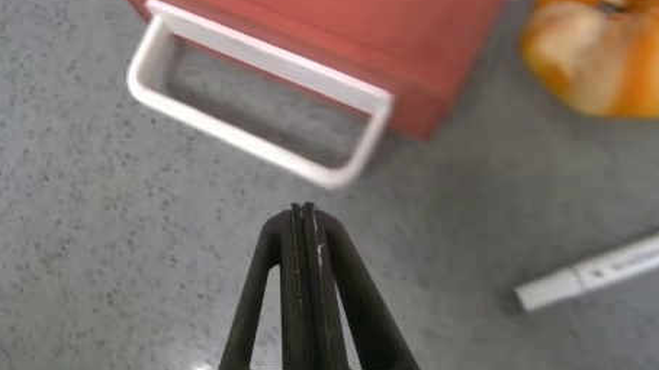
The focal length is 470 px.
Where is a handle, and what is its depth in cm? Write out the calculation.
Position in the image: (174, 21)
Endpoints: (138, 47), (373, 147)
Size in pixels = sqrt((373 - 138)**2 + (147 - 47)**2) = 255 px
True size ~ 14.9 cm
Distance from the camera = focal length * true size / size in pixels = 470 * 14.9 / 255 = 27.5 cm
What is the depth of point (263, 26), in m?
0.229
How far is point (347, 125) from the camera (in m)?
0.294
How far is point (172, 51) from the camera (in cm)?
31.9
